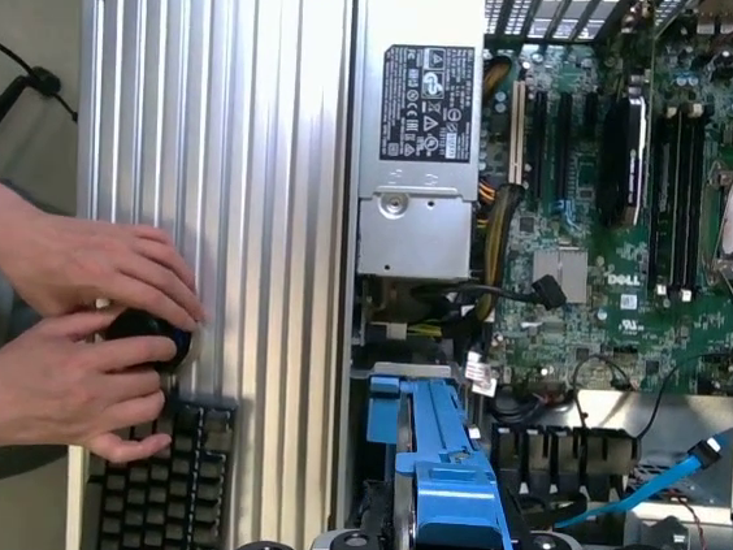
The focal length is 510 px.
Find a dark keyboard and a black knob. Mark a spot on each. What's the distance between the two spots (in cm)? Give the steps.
Dark keyboard: pixel (152, 529), depth ≈ 43.8 cm
Black knob: pixel (131, 324), depth ≈ 41.1 cm
Gap in the image plane ≈ 17.9 cm
Depth gap = 43.8 − 41.1 = 2.7 cm
Distance = √(gap in the image plane² + depth gap²) = √(17.9² + 2.7²) = 18.1 cm
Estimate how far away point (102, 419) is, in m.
0.370
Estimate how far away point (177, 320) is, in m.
0.423
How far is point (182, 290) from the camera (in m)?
0.431
